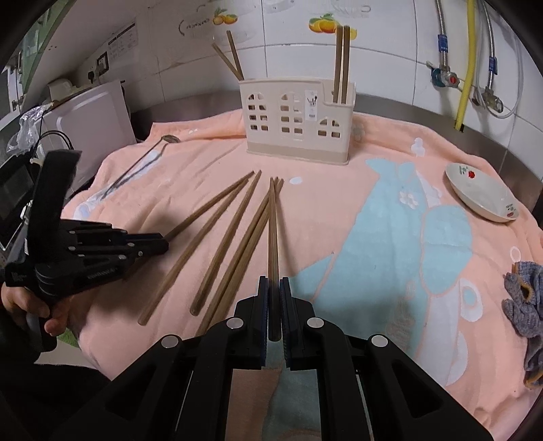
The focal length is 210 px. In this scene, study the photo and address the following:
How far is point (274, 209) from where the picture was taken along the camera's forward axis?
0.243 metres

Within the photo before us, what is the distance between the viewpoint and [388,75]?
29.1cm

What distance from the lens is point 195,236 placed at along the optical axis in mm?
222

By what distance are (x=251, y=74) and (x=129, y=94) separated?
0.465m

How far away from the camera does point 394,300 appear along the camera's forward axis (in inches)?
6.03

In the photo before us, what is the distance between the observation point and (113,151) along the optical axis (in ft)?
1.478

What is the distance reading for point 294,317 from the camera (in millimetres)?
86

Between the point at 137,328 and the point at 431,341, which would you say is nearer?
the point at 431,341

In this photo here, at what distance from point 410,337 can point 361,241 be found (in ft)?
0.369

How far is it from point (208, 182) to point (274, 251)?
177mm

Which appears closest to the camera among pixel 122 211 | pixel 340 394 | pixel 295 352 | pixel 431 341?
pixel 340 394

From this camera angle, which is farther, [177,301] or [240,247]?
[240,247]

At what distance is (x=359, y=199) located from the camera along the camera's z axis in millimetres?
258

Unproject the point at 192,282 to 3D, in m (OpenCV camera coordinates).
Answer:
(-0.073, 0.048, 0.181)

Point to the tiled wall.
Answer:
[383,51]

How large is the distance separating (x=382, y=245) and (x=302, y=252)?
88 millimetres

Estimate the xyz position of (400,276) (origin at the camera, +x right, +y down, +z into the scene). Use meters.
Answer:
(0.124, 0.043, 0.169)

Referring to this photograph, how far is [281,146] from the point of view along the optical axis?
0.345 m
